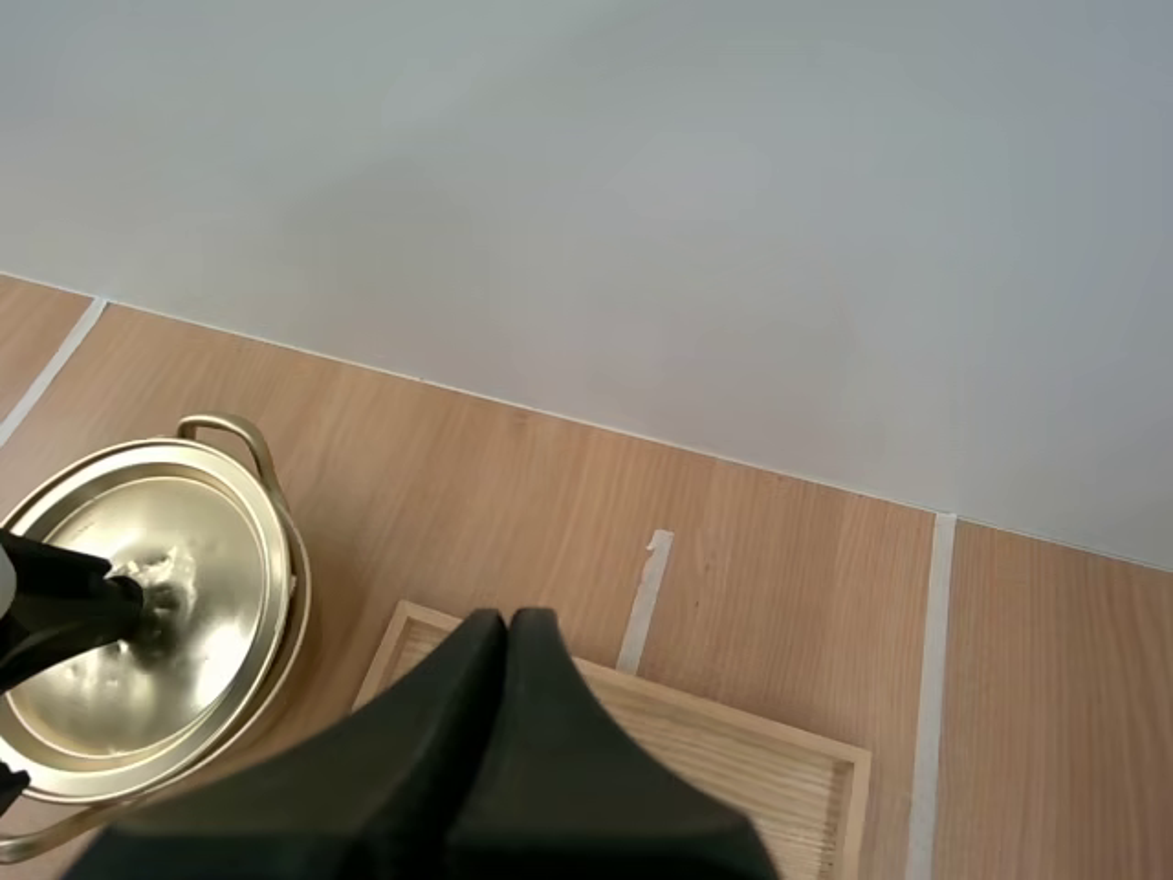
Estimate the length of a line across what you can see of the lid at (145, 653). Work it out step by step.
True size ≈ 17.6 cm
Edge pixels: (143, 788), (150, 440)
Size in pixels = √((150 - 143)² + (788 - 440)²) = 348 px
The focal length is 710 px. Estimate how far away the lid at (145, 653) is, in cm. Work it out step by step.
Distance = focal length × true size / size in pixels = 710 × 17.6 / 348 = 35.9 cm
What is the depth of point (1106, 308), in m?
0.264
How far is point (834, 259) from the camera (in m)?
0.283
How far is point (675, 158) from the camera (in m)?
0.263
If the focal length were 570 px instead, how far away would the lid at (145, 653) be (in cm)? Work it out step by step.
Distance = focal length × true size / size in pixels = 570 × 17.6 / 348 = 28.8 cm
